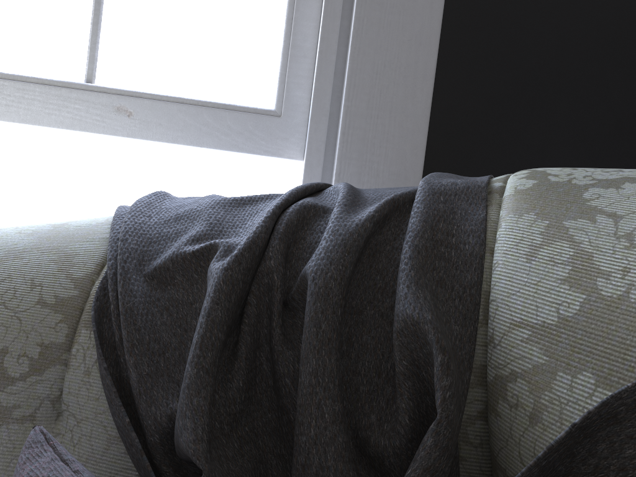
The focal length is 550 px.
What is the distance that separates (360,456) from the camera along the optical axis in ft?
1.48

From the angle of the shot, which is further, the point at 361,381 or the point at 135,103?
the point at 135,103

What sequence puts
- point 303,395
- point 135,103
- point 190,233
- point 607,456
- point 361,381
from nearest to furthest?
point 607,456, point 303,395, point 361,381, point 190,233, point 135,103

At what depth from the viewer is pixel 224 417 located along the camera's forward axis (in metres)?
0.46

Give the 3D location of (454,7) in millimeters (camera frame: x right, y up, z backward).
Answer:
(310, 548, -1246)

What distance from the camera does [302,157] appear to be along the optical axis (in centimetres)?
118

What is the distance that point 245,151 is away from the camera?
117 cm

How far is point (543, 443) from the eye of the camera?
38cm

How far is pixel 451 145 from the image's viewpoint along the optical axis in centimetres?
126

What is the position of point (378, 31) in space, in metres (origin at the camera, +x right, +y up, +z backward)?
(0.12, 0.43, -1.10)

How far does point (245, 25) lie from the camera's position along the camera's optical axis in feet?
3.89

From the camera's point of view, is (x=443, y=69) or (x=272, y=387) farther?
(x=443, y=69)

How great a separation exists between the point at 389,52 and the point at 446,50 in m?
0.22

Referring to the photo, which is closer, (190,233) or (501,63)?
(190,233)

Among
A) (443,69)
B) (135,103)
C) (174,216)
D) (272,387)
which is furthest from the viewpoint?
(443,69)

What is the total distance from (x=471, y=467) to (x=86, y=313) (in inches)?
15.2

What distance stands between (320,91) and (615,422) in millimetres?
909

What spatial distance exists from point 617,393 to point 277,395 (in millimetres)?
267

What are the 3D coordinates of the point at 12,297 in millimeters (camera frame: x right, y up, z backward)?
(-316, -49, -568)

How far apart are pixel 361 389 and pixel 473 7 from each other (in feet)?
3.54

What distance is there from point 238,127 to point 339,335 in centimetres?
81

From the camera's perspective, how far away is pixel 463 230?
51 cm

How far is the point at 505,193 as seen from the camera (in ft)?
1.70
